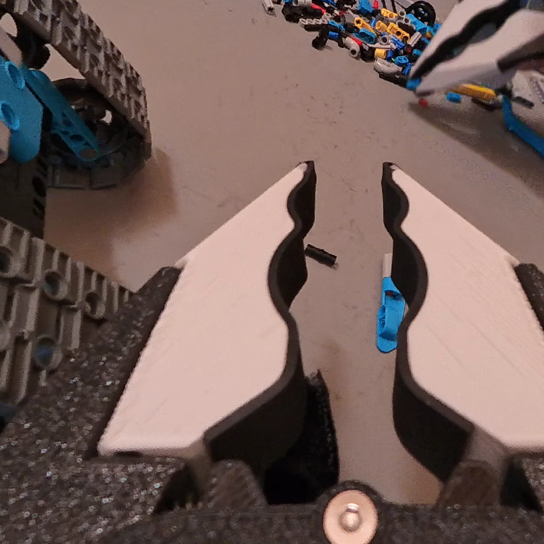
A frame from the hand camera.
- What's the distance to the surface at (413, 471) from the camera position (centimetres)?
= 18.8
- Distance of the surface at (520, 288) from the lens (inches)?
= 3.2
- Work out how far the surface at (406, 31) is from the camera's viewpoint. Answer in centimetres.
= 40.1
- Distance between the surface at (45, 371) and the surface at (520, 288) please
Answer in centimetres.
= 9.5
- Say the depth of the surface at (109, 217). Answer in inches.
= 8.4
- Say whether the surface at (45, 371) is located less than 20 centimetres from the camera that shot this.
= Yes.
